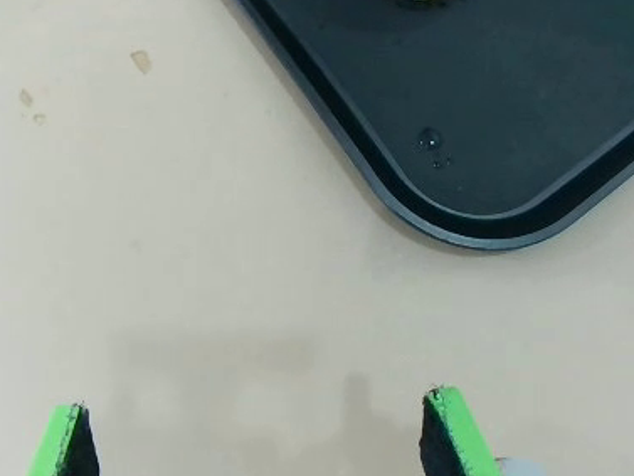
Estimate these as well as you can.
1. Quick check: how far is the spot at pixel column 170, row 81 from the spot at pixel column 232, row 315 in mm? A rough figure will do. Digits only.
107
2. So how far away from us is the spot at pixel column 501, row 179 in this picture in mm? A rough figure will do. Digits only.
247
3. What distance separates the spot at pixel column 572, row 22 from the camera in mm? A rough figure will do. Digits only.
256
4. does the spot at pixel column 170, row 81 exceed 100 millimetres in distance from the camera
Yes
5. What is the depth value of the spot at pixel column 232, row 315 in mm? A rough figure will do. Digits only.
247
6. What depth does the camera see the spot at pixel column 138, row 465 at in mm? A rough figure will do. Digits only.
240
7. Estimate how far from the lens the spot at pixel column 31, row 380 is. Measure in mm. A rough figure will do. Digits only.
245
